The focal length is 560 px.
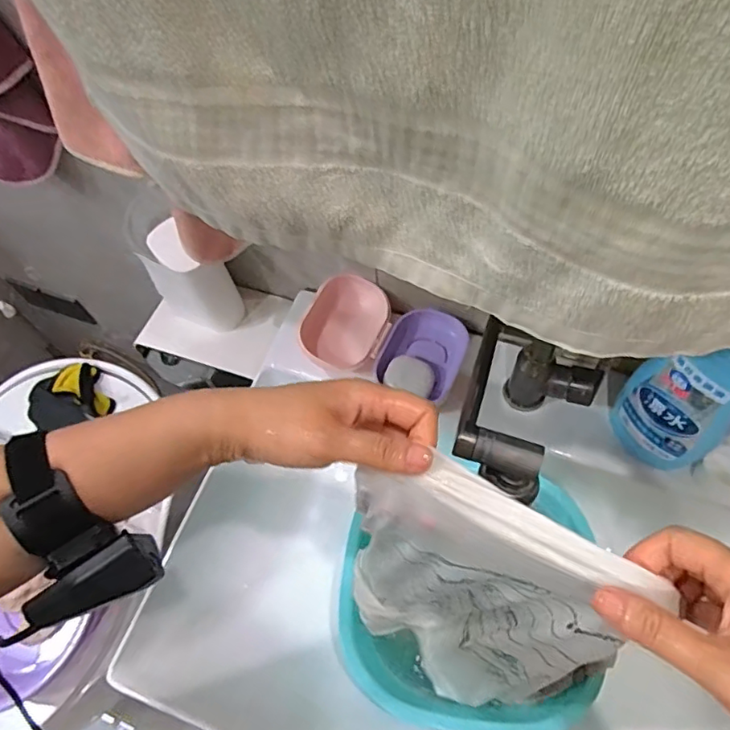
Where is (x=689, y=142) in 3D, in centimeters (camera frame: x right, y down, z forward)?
(11.9, -8.1, 20.4)

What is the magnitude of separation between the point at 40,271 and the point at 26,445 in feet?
3.502

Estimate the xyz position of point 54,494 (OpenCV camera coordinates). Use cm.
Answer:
(-16.6, 6.9, 29.9)

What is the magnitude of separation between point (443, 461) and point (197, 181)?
0.224 m

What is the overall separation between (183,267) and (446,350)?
330 millimetres

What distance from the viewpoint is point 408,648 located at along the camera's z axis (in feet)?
2.007

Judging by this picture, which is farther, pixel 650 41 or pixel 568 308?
pixel 568 308

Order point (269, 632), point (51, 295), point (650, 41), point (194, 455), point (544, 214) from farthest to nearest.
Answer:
point (51, 295) → point (269, 632) → point (194, 455) → point (544, 214) → point (650, 41)

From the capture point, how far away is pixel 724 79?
0.604 ft

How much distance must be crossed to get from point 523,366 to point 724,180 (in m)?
0.397

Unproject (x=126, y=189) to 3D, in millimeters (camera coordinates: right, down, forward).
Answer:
(-518, -381, 1213)

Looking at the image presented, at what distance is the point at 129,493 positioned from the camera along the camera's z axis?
0.324m

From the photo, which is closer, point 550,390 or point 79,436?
point 79,436

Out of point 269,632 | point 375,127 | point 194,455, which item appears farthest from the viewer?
point 269,632

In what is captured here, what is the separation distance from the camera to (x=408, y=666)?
598 millimetres

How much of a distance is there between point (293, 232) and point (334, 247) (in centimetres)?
2.9

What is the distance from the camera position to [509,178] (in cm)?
27.6

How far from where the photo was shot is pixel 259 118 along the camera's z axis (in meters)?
0.305

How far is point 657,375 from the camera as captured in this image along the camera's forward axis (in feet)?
1.787

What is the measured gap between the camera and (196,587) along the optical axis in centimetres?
64.2

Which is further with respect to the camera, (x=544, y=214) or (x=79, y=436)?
(x=79, y=436)

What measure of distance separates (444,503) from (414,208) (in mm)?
176

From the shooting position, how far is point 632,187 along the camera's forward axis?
0.230 m
